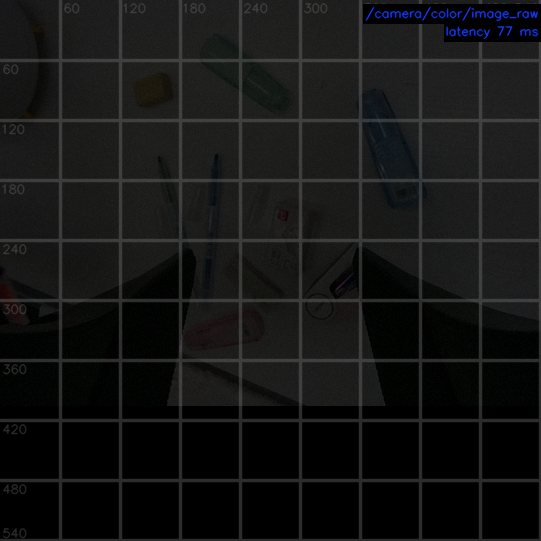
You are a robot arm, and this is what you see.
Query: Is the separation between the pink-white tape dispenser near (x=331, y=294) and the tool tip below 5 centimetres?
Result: no
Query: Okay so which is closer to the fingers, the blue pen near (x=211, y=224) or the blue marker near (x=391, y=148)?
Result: the blue marker
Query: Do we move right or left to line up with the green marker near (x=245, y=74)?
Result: left
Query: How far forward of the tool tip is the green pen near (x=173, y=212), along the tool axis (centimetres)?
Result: 11.3 centimetres
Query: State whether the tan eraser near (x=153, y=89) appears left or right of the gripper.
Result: left
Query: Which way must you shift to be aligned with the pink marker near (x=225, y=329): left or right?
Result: left
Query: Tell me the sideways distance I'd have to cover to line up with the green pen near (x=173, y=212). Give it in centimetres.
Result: left 9.5 centimetres
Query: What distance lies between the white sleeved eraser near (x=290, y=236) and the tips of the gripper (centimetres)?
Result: 10.8 centimetres
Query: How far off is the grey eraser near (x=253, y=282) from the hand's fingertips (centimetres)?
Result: 14.0 centimetres
